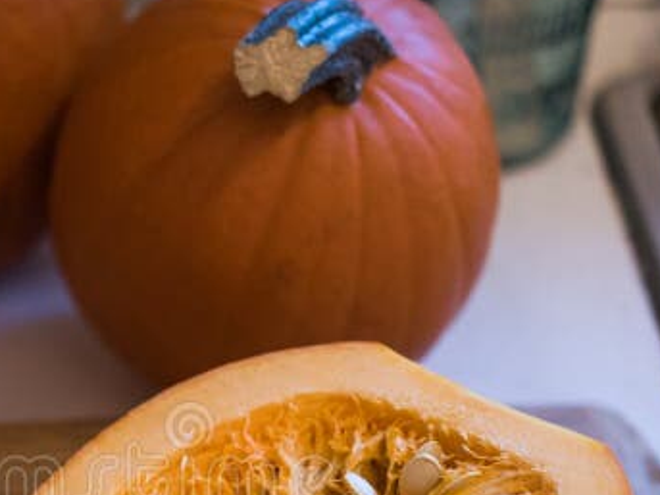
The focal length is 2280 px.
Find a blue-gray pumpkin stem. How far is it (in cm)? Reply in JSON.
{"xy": [310, 51], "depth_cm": 67.4}
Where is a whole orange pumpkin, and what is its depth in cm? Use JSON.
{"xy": [274, 172], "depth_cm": 69.6}
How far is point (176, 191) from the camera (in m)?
0.706
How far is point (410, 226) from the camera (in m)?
0.710
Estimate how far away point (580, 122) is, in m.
0.924
